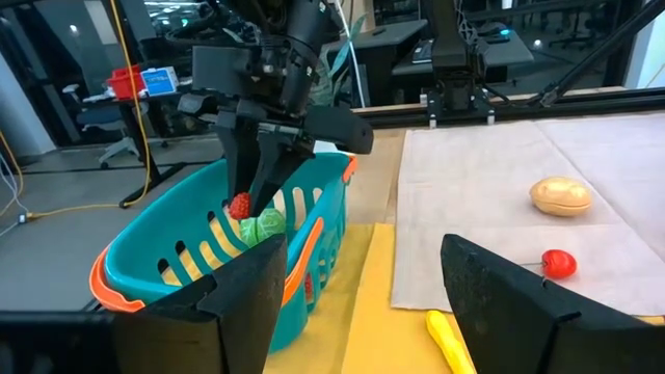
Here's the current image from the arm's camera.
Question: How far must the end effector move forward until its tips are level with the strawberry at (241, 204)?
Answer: 7.3 inches forward.

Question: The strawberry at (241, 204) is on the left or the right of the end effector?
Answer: Looks like left.

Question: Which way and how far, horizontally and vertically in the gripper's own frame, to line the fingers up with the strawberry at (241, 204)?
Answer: Move 3.8 inches left and 2.4 inches down.

